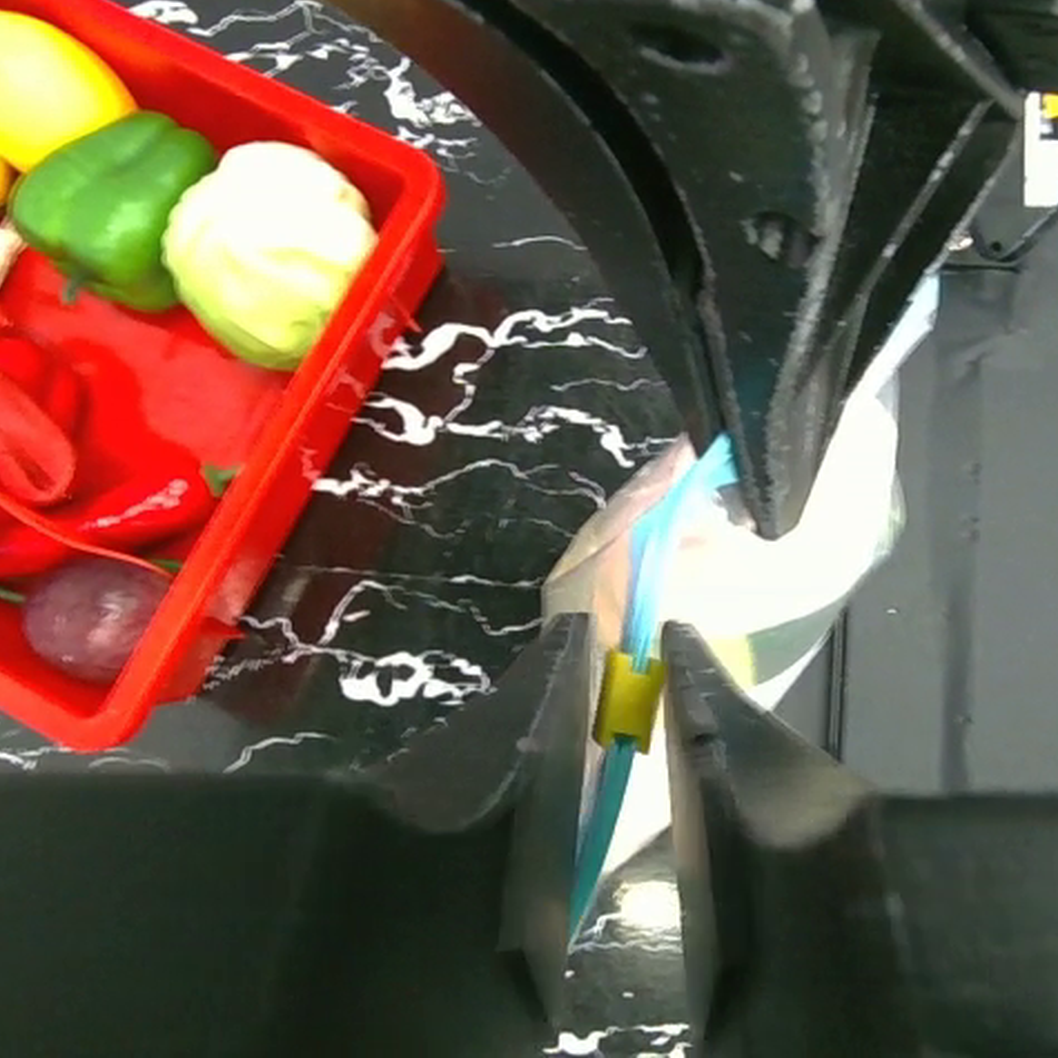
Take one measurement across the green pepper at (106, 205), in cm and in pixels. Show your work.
Real size ≈ 8.5 cm
Opposite edges: (84, 285), (133, 114)
Apparent size = √((133 − 84)² + (285 − 114)²) = 178 px
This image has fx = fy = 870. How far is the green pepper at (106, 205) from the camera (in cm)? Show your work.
Distance from the camera = focal length × real size / apparent size = 870 × 8.5 / 178 = 41.5 cm
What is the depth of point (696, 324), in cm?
12.1
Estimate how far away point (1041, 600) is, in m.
0.415
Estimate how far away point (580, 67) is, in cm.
8.4
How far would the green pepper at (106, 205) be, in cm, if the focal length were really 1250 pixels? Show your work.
Distance from the camera = focal length × real size / apparent size = 1250 × 8.5 / 178 = 59.7 cm
